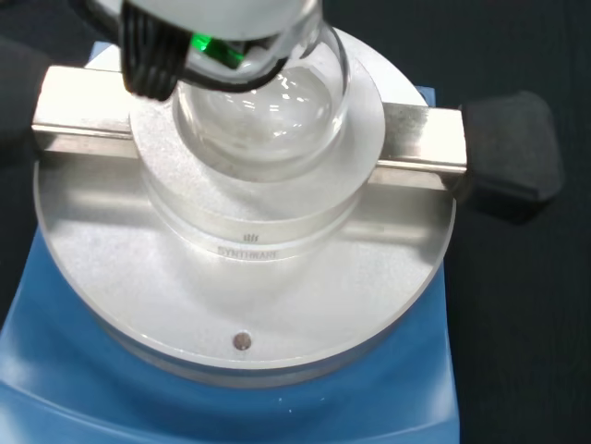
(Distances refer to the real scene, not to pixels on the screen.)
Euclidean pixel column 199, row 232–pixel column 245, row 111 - 40 mm.
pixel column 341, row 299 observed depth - 178 mm.
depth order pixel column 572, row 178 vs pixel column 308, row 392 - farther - Pixel column 572, row 178.
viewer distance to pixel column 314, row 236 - 178 mm.
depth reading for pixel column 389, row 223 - 192 mm.
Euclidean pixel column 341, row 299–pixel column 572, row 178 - 212 mm.
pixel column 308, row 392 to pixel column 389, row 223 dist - 64 mm.
